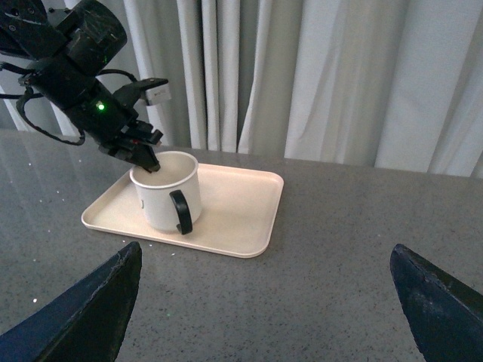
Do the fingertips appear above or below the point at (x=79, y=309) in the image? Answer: above
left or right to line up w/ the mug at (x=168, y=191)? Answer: left
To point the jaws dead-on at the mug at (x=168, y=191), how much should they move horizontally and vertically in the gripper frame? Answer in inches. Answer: 4.1 to the left, then 5.4 down
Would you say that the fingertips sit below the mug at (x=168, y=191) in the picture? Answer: yes
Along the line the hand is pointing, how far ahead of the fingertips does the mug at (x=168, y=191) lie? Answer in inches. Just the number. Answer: 10.3
